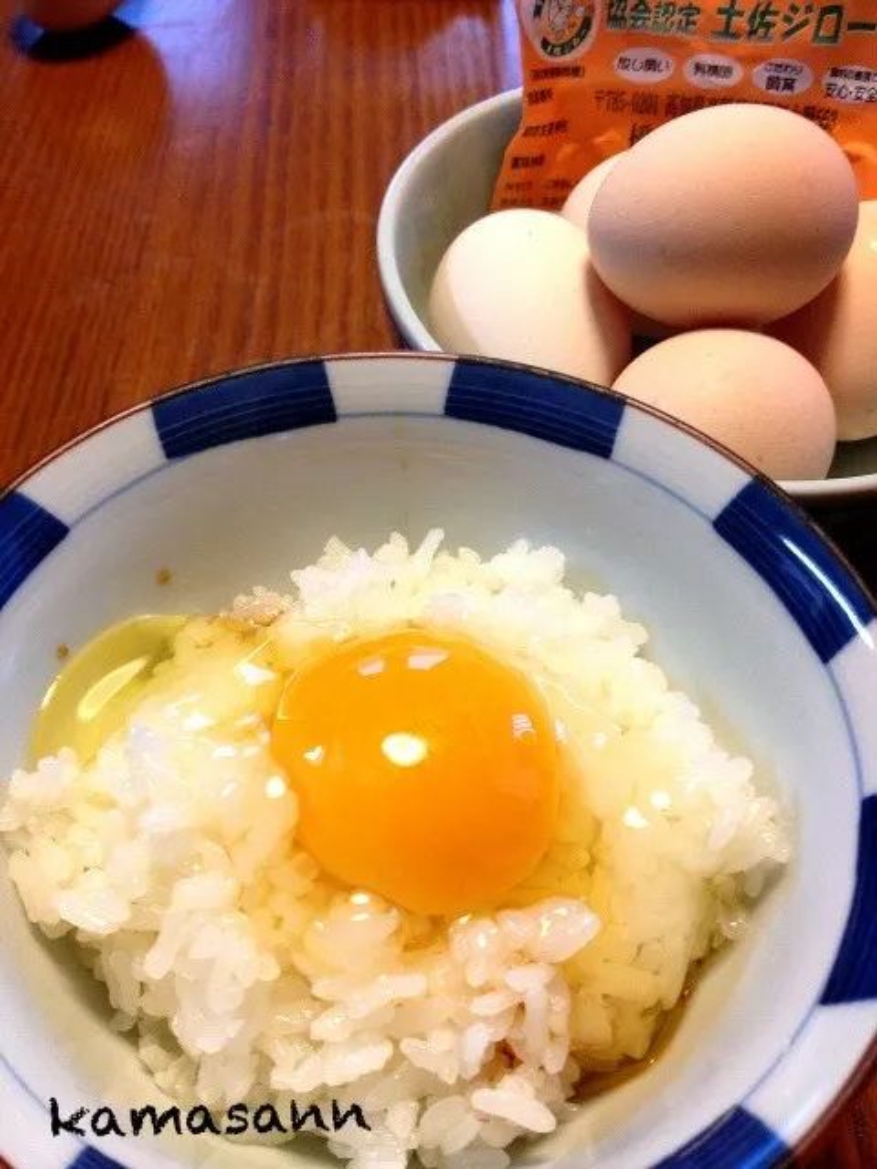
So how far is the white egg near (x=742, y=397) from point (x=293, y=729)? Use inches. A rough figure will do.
The actual distance between the white egg near (x=742, y=397) and point (x=293, y=729) is close to 4 inches.

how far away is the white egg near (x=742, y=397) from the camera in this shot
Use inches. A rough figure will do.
Relative to the camera, the white egg near (x=742, y=397) sits at a depth of 12 inches.

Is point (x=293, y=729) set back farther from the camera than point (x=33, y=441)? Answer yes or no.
no

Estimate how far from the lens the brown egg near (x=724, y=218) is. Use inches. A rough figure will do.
The distance between the lens and the brown egg near (x=724, y=218) is 12 inches.

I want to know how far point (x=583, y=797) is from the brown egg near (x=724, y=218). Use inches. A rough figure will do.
Point (x=583, y=797) and the brown egg near (x=724, y=218) sit about 5 inches from each other.

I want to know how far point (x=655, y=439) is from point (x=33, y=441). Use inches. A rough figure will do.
Going straight from point (x=655, y=439) to point (x=33, y=441) covers 6 inches.

